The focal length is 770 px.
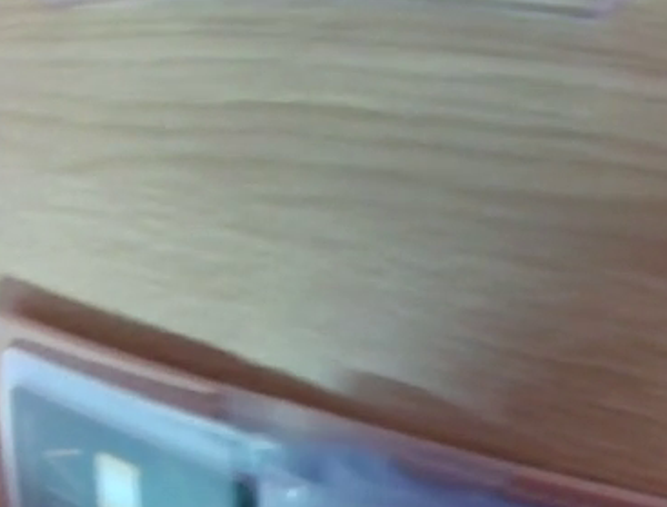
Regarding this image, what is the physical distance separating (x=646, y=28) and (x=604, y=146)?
0.60 inches

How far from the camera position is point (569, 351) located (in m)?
0.09

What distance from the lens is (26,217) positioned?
0.429 ft

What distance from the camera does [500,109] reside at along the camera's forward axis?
0.296 ft

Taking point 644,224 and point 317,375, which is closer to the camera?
point 644,224

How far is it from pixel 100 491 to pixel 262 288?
0.153ft

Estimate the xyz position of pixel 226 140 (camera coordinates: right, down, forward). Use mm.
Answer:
(-16, -16, 109)

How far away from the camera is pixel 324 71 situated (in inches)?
3.95

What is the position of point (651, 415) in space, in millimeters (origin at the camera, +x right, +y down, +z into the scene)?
(38, 20, 86)

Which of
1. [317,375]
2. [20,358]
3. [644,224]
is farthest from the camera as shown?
[20,358]

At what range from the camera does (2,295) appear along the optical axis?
0.448ft

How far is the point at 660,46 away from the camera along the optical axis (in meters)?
0.08

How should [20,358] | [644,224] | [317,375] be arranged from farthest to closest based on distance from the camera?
[20,358], [317,375], [644,224]

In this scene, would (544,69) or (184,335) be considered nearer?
(544,69)

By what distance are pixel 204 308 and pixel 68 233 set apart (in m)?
0.03

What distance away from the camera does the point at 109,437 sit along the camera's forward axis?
0.385 feet

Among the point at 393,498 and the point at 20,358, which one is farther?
the point at 20,358

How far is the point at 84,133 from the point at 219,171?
29 millimetres

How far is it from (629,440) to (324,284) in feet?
0.15

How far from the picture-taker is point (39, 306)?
0.13 meters

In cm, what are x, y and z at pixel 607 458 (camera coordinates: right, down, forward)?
(3.4, 2.6, 8.9)

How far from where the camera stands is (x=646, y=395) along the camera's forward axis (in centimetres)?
8.6

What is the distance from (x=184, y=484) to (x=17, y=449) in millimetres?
42
